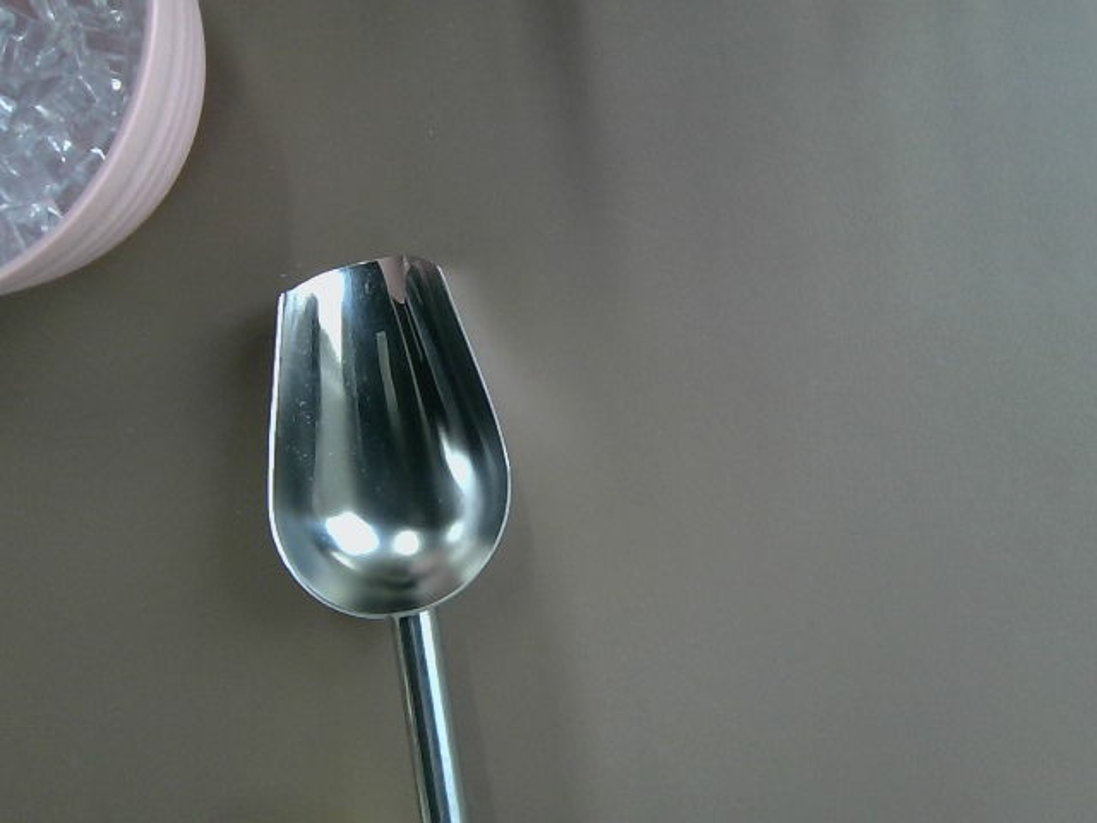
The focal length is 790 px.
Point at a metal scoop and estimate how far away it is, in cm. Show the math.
Position in the image: (389, 472)
Edge pixels: (275, 540), (497, 540)
Apparent span = 497 - 275 = 222 px
Real span ≈ 8.8 cm
Distance = focal length · real span / apparent span = 790 · 8.8 / 222 = 31.3 cm
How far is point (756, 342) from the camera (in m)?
0.33
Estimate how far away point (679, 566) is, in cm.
33.9
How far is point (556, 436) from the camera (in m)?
0.34
